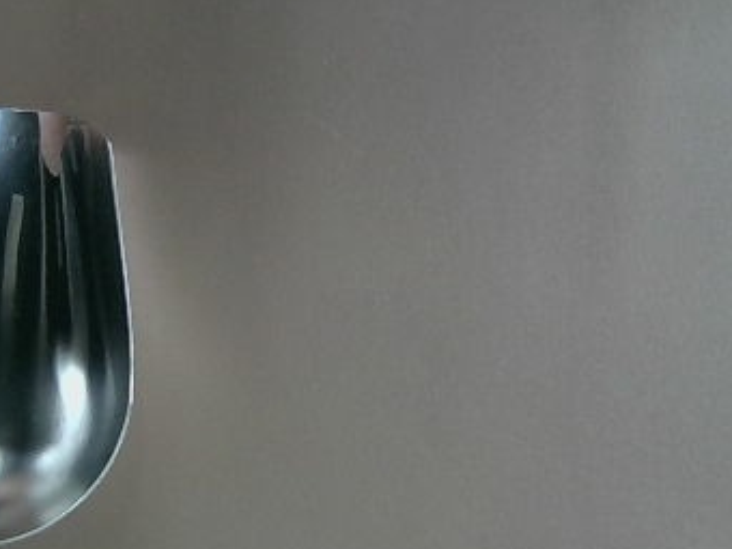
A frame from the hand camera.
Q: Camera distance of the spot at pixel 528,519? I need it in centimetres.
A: 35.9
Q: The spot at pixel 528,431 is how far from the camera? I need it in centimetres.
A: 36.0
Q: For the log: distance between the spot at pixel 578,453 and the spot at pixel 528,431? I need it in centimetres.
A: 1.9
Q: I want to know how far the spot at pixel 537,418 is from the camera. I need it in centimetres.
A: 36.1
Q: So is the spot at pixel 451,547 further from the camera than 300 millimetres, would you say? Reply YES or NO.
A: YES
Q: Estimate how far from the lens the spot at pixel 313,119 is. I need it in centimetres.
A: 35.7
